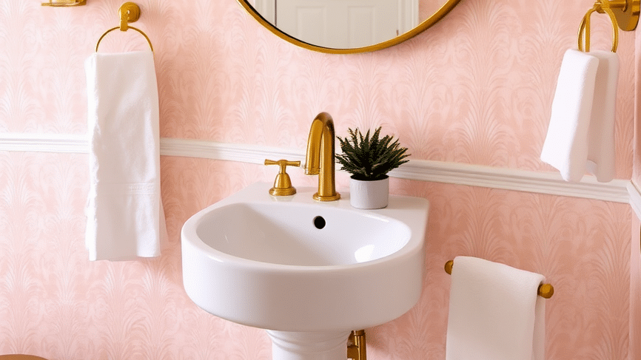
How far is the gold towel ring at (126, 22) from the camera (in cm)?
222.7
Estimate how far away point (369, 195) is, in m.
1.861
